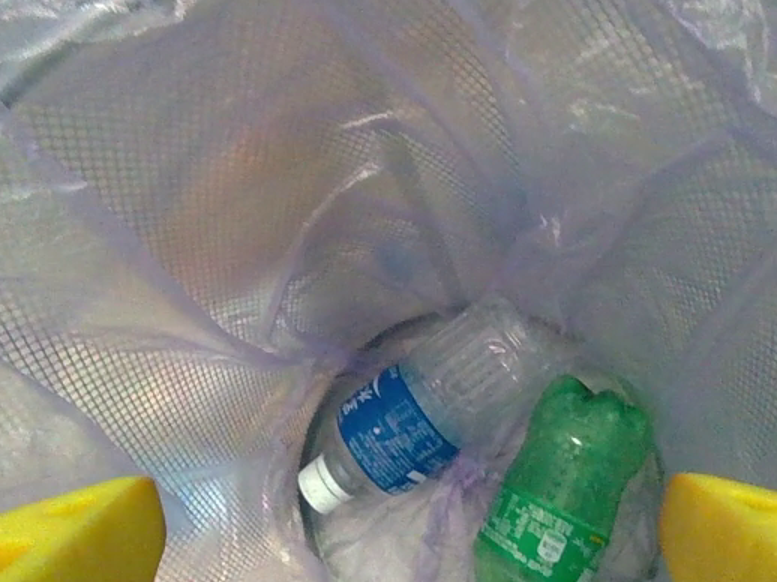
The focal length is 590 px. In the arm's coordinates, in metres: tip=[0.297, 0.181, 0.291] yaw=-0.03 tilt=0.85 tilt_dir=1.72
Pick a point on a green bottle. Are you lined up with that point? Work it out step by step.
Green bottle: pixel (555, 507)
Going straight down, the gripper lands at: (500, 514)
Offset right in the picture ≈ 0.028 m
Offset up in the picture ≈ 0.003 m
Picture right, in the arm's axes = (cos(yaw), sin(yaw)) = (cos(-0.03), sin(-0.03)) = (1.000, -0.030)
Picture up, in the arm's axes = (-sin(yaw), cos(yaw)) = (0.030, 1.000)
Move = offset right · picture right + offset up · picture up = 0.028 · (1.000, -0.030) + 0.003 · (0.030, 1.000) = (0.028, 0.002) m
Goal = tip + move = (0.297, 0.181) + (0.028, 0.002) = (0.325, 0.183) m
Length of the move = √(0.028² + 0.002²) = 0.028 m
Lined up (within 0.02 m)? 0.028 ≥ 0.02, so no
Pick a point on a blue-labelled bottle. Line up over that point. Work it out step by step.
Blue-labelled bottle: pixel (399, 434)
Going straight down, the gripper lands at: (500, 514)
Offset right in the picture ≈ -0.050 m
Offset up in the picture ≈ 0.042 m
Picture right, in the arm's axes = (cos(yaw), sin(yaw)) = (cos(-0.03), sin(-0.03)) = (1.000, -0.030)
Picture up, in the arm's axes = (-sin(yaw), cos(yaw)) = (0.030, 1.000)
Move = offset right · picture right + offset up · picture up = -0.050 · (1.000, -0.030) + 0.042 · (0.030, 1.000) = (-0.049, 0.044) m
Goal = tip + move = (0.297, 0.181) + (-0.049, 0.044) = (0.248, 0.225) m
Length of the move = √((-0.049)² + 0.044²) = 0.066 m
Already lined up (within 0.02 m)? 0.066 ≥ 0.02, so no
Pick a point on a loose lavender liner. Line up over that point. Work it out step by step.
Loose lavender liner: pixel (144, 221)
Going straight down, the gripper lands at: (500, 514)
Offset right in the picture ≈ -0.099 m
Offset up in the picture ≈ 0.090 m
Picture right, in the arm's axes = (cos(yaw), sin(yaw)) = (cos(-0.03), sin(-0.03)) = (1.000, -0.030)
Picture up, in the arm's axes = (-sin(yaw), cos(yaw)) = (0.030, 1.000)
Move = offset right · picture right + offset up · picture up = -0.099 · (1.000, -0.030) + 0.090 · (0.030, 1.000) = (-0.096, 0.093) m
Goal = tip + move = (0.297, 0.181) + (-0.096, 0.093) = (0.201, 0.274) m
Length of the move = √((-0.096)² + 0.093²) = 0.134 m
Already lined up (within 0.02 m)? 0.134 ≥ 0.02, so no
